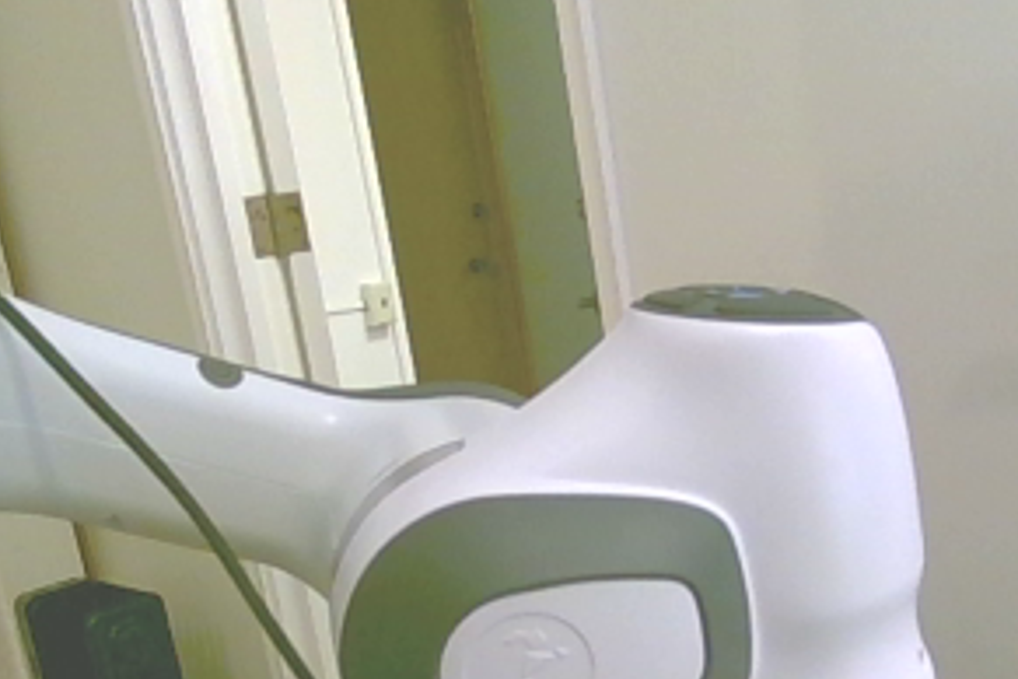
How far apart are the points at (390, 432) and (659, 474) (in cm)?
12.1
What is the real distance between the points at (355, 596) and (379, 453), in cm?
8.9
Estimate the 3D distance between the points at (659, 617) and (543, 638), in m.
0.030
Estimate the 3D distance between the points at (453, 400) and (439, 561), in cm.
12.7
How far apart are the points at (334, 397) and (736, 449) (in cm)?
16.2
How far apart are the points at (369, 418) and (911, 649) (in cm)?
19.3
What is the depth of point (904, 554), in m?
0.395
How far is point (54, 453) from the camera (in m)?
0.413
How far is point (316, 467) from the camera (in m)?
0.451
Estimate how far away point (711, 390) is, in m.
0.367
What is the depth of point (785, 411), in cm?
36.9
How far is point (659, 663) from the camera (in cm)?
36.0
